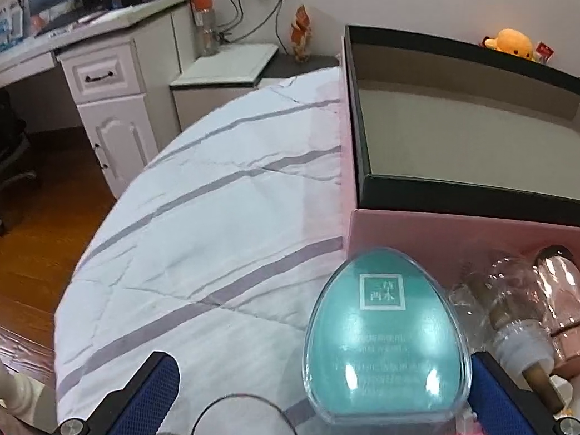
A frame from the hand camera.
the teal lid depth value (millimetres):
100
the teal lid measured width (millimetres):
51
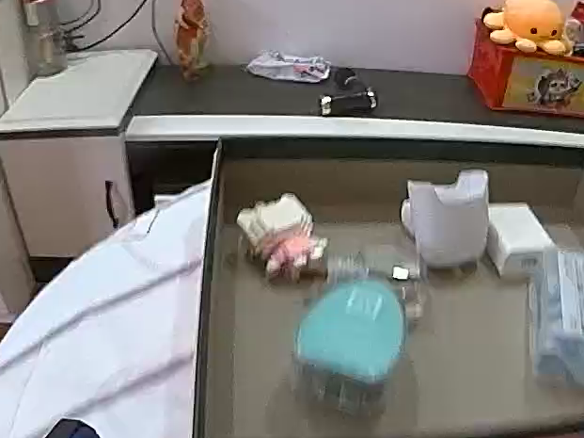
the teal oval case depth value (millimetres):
282
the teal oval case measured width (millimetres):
50
